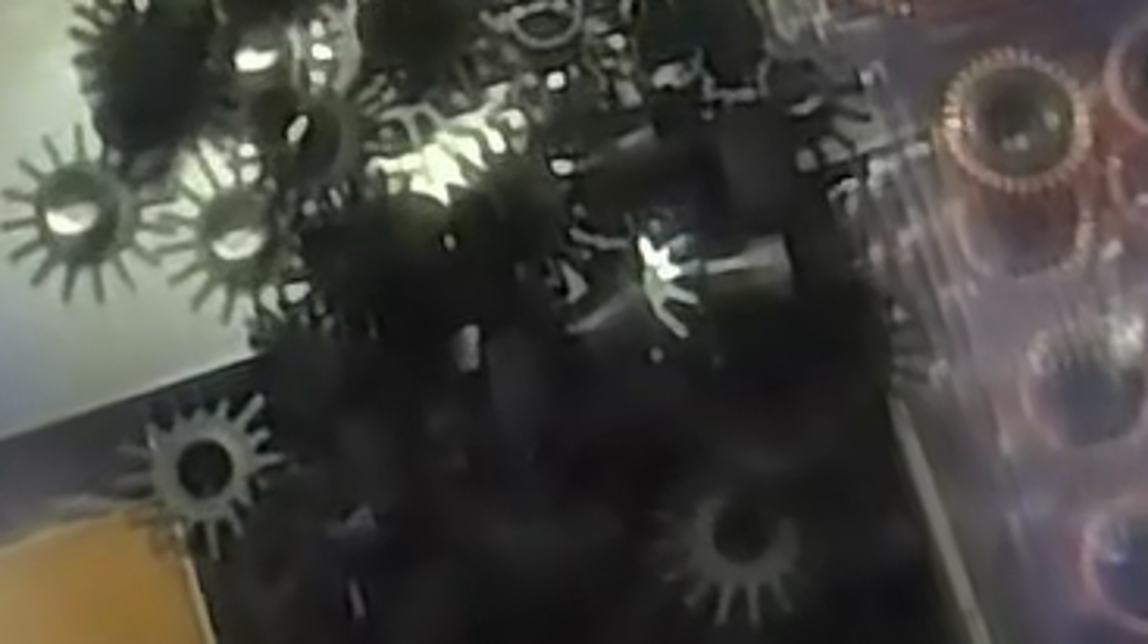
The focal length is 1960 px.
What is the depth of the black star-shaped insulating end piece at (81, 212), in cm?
56.0
